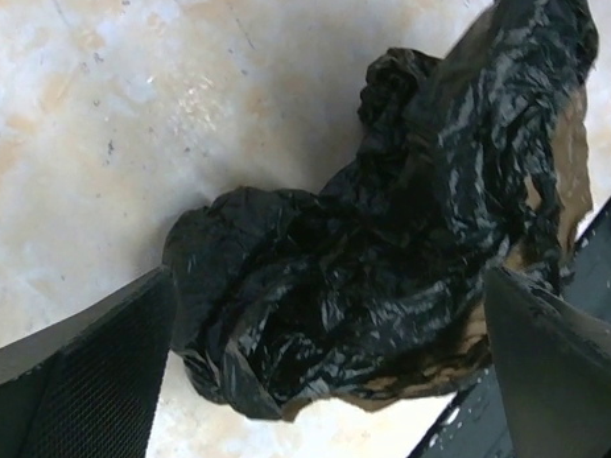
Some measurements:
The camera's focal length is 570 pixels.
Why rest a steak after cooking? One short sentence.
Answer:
Resting helps the meat keep its juices when it is cut.
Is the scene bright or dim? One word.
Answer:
Bright
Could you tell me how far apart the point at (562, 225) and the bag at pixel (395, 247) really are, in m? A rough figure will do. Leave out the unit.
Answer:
0.06
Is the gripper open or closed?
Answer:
The gripper is open, with its fingers spread wide apart.
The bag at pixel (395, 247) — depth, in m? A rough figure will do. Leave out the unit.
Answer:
0.21
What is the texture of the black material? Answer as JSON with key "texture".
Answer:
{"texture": "crumpled"}
